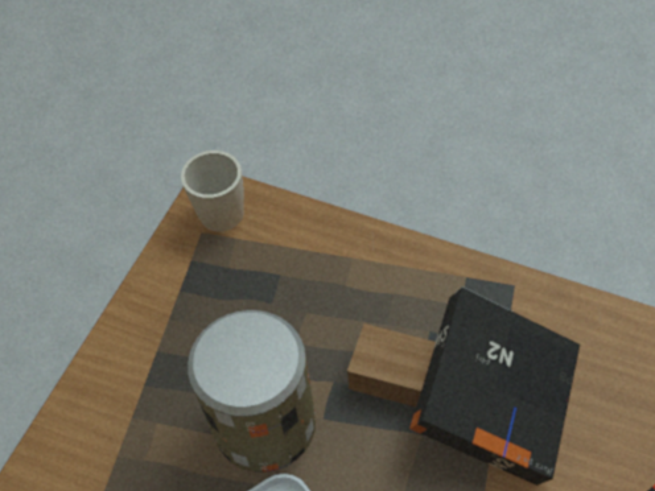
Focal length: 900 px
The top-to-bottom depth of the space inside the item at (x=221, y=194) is 49 mm.
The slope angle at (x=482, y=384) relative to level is 23 deg.
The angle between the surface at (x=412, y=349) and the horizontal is 0 deg.
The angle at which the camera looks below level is 56 deg.
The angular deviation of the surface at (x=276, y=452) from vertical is 0 deg.
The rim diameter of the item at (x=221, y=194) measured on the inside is 42 mm.
